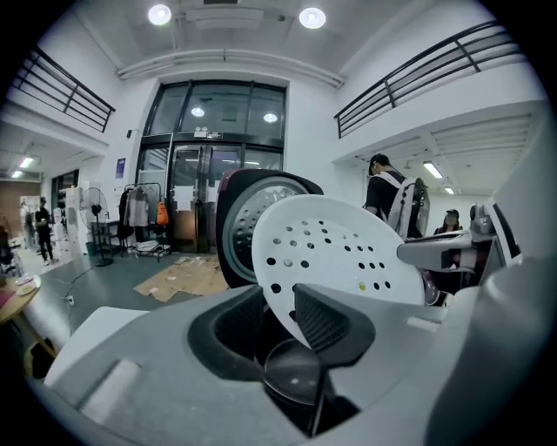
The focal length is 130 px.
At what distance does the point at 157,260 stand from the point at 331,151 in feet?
14.703

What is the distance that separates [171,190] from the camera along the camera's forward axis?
237.9 centimetres

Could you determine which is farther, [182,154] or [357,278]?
[182,154]

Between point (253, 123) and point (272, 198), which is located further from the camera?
point (253, 123)

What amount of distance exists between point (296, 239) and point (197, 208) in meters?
2.987

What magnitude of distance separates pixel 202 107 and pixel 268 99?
5.478 ft

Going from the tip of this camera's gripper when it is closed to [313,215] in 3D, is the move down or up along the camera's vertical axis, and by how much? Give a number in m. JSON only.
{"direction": "up", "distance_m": 0.061}

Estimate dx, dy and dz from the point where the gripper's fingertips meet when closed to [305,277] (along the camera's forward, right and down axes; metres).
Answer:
(0.020, 0.021, 0.005)

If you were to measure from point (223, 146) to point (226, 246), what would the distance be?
3078 millimetres

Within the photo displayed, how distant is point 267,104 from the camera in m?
2.690

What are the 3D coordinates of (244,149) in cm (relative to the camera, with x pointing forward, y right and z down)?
(263.9, -72.8, -158.2)

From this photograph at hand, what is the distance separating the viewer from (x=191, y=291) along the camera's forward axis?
4.622ft

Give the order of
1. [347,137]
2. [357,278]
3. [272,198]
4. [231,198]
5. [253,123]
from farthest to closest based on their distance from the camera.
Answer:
1. [253,123]
2. [347,137]
3. [272,198]
4. [231,198]
5. [357,278]

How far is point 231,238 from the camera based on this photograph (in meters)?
0.209

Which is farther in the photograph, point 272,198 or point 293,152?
point 293,152

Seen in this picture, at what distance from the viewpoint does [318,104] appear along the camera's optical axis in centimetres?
261.4

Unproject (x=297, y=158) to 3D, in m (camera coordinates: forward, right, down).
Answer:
(2.677, 0.432, -1.351)

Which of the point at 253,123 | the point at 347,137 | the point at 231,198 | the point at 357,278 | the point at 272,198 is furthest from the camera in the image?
the point at 253,123

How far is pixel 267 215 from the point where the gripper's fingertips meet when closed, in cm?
6.9

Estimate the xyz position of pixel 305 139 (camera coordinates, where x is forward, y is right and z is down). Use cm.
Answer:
(265.7, 62.7, -183.8)

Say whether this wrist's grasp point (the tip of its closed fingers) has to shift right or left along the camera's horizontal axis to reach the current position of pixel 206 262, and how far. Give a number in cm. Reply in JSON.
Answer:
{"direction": "left", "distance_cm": 136.8}

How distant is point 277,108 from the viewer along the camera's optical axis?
2.769 meters

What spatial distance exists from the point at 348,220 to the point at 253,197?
0.502ft

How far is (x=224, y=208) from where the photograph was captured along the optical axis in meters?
0.190

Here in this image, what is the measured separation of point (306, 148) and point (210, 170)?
217.3cm

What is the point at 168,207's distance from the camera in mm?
2381

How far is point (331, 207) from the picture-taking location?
17.1 centimetres
